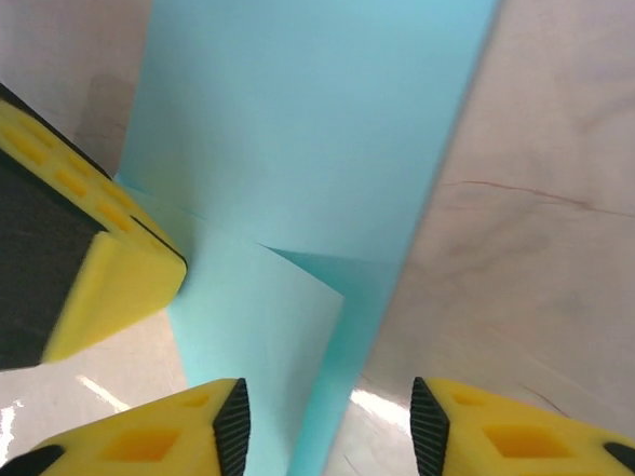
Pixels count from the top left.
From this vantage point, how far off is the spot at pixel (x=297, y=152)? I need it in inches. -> Around 4.5 in.
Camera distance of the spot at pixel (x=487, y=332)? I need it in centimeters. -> Approximately 10.2 cm.
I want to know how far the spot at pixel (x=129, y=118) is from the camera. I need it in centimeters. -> Looks like 13.5 cm.
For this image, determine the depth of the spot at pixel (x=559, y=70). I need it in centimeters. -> It's about 9.2 cm away.
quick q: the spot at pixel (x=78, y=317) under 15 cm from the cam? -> Yes
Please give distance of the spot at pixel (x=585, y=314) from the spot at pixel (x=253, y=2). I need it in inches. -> It's about 4.5 in.
